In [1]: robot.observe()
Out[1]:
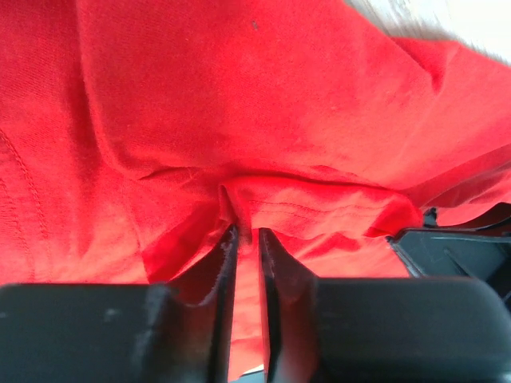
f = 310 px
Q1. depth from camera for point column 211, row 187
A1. 5.6 inches

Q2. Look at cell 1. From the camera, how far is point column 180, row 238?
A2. 6.6 inches

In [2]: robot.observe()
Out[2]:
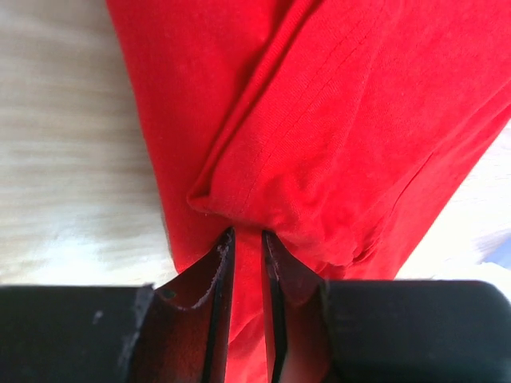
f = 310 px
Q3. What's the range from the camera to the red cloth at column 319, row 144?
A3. 5.1 inches

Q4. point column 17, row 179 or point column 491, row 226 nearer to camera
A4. point column 17, row 179

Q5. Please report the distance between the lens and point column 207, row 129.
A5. 4.2 inches

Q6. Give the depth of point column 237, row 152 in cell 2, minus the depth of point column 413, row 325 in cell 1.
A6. 3.2 inches

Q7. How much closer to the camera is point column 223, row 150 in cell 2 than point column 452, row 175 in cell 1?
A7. 4.7 inches

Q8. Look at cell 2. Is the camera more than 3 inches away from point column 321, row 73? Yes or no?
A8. yes

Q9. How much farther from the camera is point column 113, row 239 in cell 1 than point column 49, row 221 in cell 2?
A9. 1.9 inches

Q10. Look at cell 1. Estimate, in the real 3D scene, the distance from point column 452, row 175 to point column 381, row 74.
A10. 6.2 inches

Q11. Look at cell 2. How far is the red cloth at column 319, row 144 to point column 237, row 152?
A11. 1.5 inches

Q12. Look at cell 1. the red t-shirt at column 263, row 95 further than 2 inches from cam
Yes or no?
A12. yes

